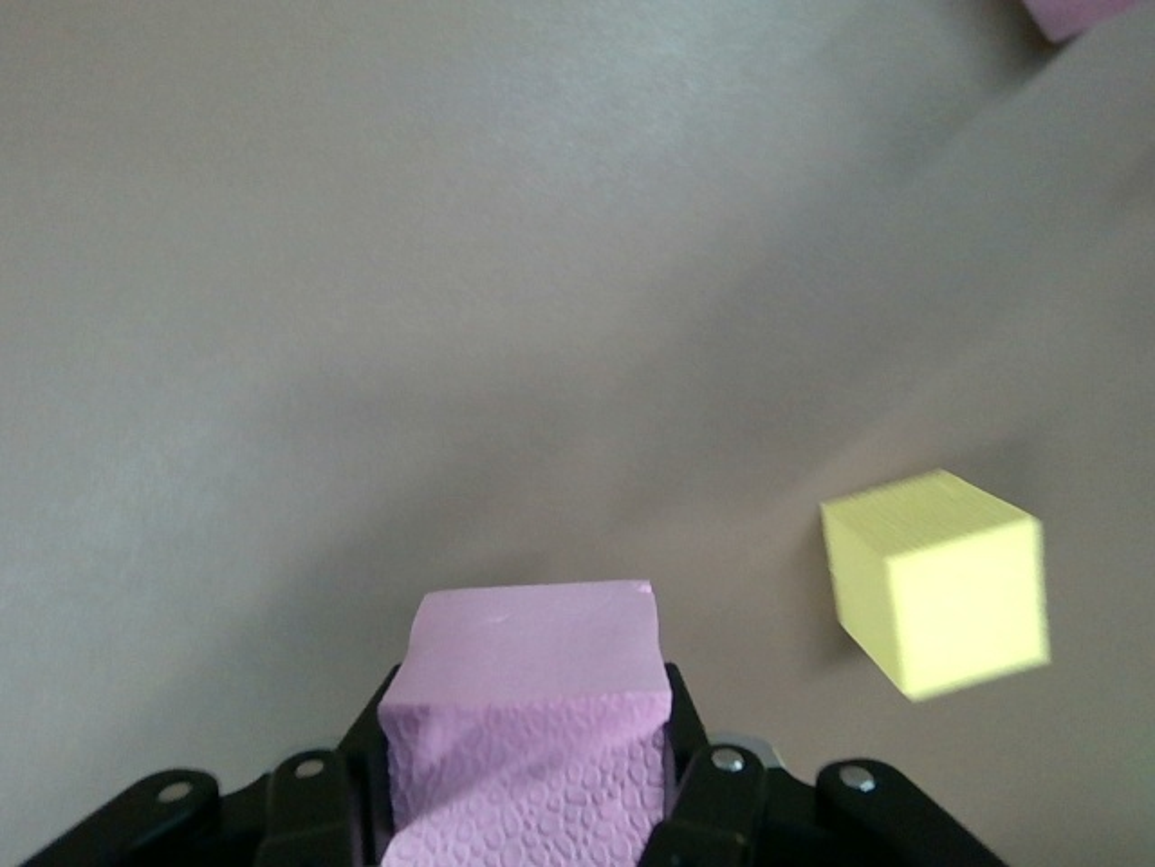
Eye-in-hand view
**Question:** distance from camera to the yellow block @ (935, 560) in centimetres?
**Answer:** It's 26.2 cm away.

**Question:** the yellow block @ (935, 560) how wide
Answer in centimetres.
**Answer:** I'd estimate 8.6 cm.

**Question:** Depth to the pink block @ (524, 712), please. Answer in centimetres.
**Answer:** That's 13.5 cm.

